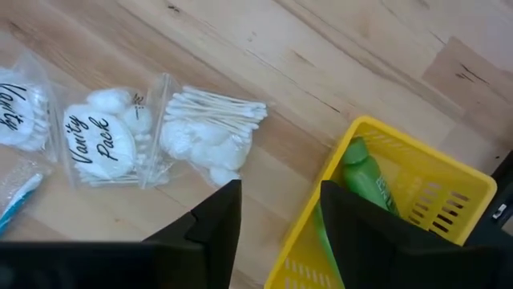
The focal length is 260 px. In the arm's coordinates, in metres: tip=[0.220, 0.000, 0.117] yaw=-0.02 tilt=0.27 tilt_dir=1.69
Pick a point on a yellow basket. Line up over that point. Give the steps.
Yellow basket: pixel (442, 192)
Where the gripper would land: (274, 152)
Gap right in the picture ≈ 0.143 m
Gap up in the picture ≈ -0.030 m
Picture right, in the arm's axes = (cos(yaw), sin(yaw)) = (cos(-0.02), sin(-0.02)) = (1.000, -0.020)
Picture up, in the arm's axes = (-sin(yaw), cos(yaw)) = (0.020, 1.000)
Move = gap right · picture right + gap up · picture up = 0.143 · (1.000, -0.020) + (-0.030) · (0.020, 1.000) = (0.142, -0.033) m
Goal = tip + move = (0.220, 0.000) + (0.142, -0.033) = (0.362, -0.033) m
Distance to move = √(0.142² + (-0.033)²) = 0.146 m
Lined up already (within 0.02 m)? 0.146 ≥ 0.02, so no
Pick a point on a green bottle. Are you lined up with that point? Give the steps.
Green bottle: pixel (365, 183)
Where the gripper would land: (274, 152)
Gap right in the picture ≈ 0.072 m
Gap up in the picture ≈ -0.020 m
Picture right, in the arm's axes = (cos(yaw), sin(yaw)) = (cos(-0.02), sin(-0.02)) = (1.000, -0.020)
Picture up, in the arm's axes = (-sin(yaw), cos(yaw)) = (0.020, 1.000)
Move = gap right · picture right + gap up · picture up = 0.072 · (1.000, -0.020) + (-0.020) · (0.020, 1.000) = (0.072, -0.021) m
Goal = tip + move = (0.220, 0.000) + (0.072, -0.021) = (0.292, -0.021) m
Distance to move = √(0.072² + (-0.021)²) = 0.075 m
Lined up (within 0.02 m)? 0.075 ≥ 0.02, so no
